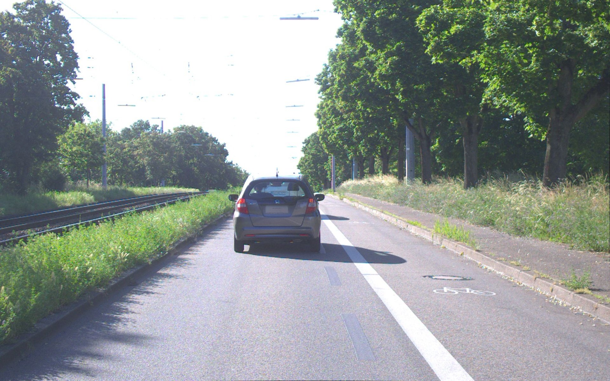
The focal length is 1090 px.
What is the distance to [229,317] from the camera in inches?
445

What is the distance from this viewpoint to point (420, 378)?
26.3 ft

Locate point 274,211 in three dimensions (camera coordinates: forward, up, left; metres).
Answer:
(19.68, -0.45, 0.50)

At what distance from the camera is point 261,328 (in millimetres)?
10423

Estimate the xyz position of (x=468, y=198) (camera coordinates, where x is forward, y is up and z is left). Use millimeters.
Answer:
(34632, -388, -5276)

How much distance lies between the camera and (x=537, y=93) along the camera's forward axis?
90.3 feet

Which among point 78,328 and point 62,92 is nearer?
point 78,328

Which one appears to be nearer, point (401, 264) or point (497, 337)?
point (497, 337)

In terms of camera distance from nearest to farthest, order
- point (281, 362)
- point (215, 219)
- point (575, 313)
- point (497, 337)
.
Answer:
1. point (281, 362)
2. point (497, 337)
3. point (575, 313)
4. point (215, 219)

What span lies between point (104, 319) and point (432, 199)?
30899mm

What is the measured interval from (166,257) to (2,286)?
23.5 ft

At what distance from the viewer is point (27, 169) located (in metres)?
73.9

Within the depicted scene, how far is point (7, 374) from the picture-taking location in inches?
319

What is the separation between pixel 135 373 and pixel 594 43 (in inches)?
734

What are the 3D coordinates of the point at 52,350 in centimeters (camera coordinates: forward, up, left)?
(926, -139, 213)

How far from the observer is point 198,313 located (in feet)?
38.2

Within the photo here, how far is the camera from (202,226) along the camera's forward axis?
25024 mm

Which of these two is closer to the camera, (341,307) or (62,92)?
(341,307)

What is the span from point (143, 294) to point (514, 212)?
1498 centimetres

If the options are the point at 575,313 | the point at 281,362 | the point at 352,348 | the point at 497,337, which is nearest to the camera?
the point at 281,362

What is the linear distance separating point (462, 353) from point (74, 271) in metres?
4.31

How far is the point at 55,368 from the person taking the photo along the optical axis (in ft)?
27.7

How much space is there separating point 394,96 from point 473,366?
40804 mm
